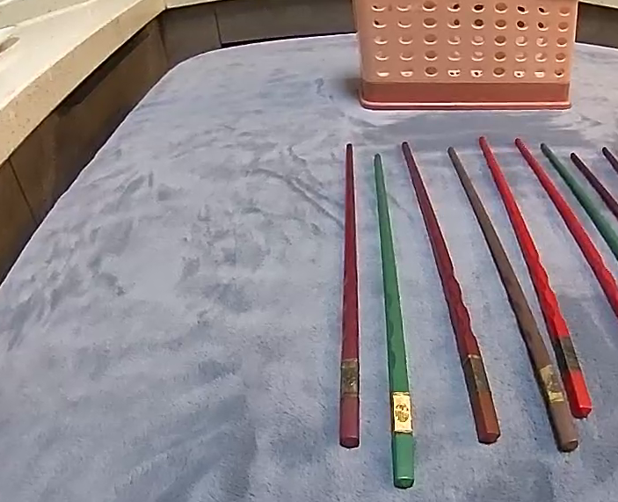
Operator: Work out whether the blue-grey cloth at column 165, row 329 or the pink perforated utensil holder at column 460, row 25 is the more distant one. Tell me briefly.
Robot: the pink perforated utensil holder
Operator: I want to know how far the point at column 66, row 412 is from the camera. Tell me briefly.
Robot: It's roughly 9in from the lens.
Operator: From this vantage point, how far off is the point at column 33, row 46? Tell me briefly.
Robot: 23in.
Operator: Are the camera and the point at column 182, row 263 separated by more than 6in? Answer yes or no.
Robot: yes
